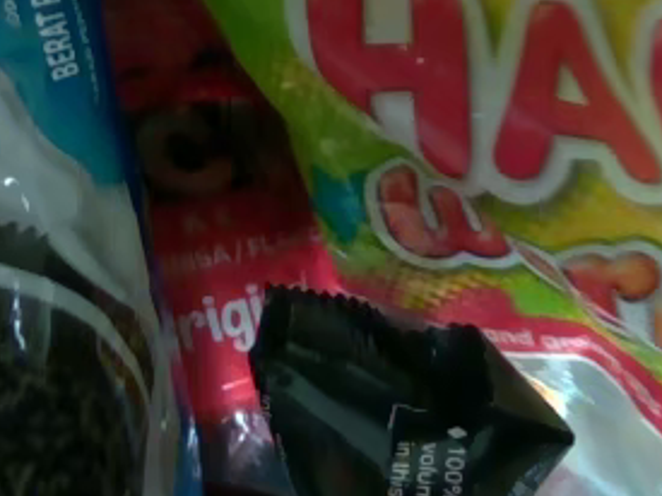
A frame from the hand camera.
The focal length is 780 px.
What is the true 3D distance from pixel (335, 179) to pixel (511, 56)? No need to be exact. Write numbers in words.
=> one inch
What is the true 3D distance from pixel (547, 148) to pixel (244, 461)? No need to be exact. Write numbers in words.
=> three inches
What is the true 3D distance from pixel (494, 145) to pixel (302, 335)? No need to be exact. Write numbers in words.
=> one inch
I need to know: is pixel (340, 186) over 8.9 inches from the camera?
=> no
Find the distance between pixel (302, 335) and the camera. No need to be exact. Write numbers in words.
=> three inches
